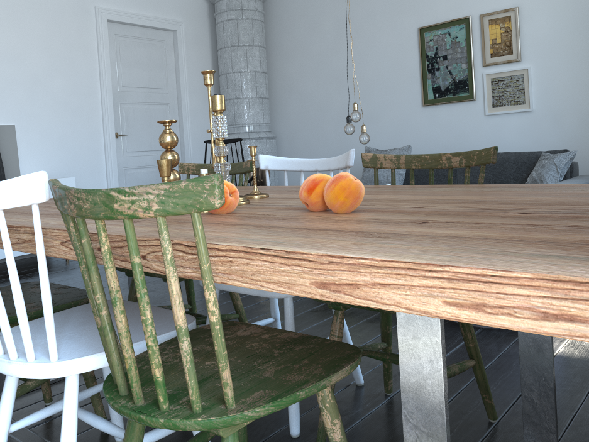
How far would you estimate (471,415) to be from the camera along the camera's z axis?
5.86 feet

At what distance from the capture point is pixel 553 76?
15.8ft

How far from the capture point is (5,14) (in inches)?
193

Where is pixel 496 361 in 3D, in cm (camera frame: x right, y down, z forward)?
(77, 53, 218)

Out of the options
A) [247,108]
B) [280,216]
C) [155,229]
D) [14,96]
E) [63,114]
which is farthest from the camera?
[247,108]

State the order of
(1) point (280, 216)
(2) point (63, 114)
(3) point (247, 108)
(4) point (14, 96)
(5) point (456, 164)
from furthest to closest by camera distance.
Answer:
(3) point (247, 108), (2) point (63, 114), (4) point (14, 96), (5) point (456, 164), (1) point (280, 216)

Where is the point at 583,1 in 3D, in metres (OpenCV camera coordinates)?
(2.47, -1.87, 4.58)

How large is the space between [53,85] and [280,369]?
16.6 feet

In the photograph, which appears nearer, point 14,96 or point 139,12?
point 14,96

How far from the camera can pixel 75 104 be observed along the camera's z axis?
5.48 metres

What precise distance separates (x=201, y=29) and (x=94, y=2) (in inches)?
57.2

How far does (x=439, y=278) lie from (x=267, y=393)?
0.47 meters

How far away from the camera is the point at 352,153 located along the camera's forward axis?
1913mm

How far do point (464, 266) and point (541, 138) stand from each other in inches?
193

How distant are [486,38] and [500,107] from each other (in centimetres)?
67

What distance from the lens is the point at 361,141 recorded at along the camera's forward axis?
3734 millimetres

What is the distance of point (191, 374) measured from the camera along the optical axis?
2.95 feet

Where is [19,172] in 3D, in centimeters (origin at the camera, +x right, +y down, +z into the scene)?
(-253, -45, 506)

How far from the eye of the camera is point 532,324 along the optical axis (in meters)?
0.57

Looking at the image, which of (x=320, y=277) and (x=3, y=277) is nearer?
(x=320, y=277)

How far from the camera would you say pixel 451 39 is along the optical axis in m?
5.36

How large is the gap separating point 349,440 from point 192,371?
94 cm
